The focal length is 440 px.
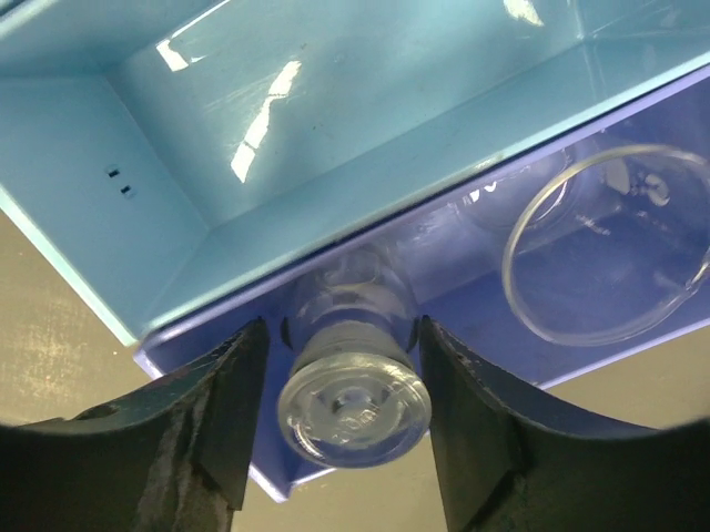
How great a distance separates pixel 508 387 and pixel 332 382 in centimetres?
4.0

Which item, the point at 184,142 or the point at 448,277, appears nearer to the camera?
the point at 184,142

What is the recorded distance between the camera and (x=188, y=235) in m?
0.163

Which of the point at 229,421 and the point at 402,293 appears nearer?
the point at 229,421

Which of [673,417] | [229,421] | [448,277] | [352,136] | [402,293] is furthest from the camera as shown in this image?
[673,417]

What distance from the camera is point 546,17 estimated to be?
151mm

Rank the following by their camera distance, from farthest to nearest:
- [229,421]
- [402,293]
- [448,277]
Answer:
[448,277]
[402,293]
[229,421]

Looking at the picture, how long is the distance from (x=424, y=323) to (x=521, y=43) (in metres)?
0.106

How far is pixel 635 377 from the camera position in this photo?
22.7 centimetres

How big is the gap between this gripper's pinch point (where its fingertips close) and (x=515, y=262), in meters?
0.085

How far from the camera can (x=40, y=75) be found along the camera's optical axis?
0.393 feet

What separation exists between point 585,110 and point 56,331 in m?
0.232

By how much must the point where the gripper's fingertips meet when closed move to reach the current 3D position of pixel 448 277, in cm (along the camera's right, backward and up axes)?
(4.6, -4.8, 1.7)

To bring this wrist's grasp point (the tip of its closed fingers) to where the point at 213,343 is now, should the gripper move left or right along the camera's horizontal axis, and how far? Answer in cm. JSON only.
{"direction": "left", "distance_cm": 4.2}

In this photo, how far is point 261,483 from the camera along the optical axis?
0.144 metres

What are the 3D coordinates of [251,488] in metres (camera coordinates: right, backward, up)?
(-0.061, -0.255, -0.129)

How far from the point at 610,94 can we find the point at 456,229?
94 millimetres

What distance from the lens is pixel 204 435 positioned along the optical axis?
8.3 centimetres

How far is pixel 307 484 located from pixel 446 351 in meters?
0.185

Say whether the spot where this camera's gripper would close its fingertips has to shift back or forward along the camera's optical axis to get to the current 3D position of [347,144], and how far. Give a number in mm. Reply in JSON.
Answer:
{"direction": "forward", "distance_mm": 21}

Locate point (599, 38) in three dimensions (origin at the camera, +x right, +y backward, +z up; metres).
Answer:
(0.082, -0.144, 0.078)

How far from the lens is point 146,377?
0.718 feet

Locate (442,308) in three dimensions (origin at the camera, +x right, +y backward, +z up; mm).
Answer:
(39, -193, -17)

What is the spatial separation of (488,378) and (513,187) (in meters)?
0.110

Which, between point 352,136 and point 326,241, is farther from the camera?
point 352,136

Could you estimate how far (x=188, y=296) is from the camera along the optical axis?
0.120 metres

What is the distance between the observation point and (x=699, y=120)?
106 millimetres
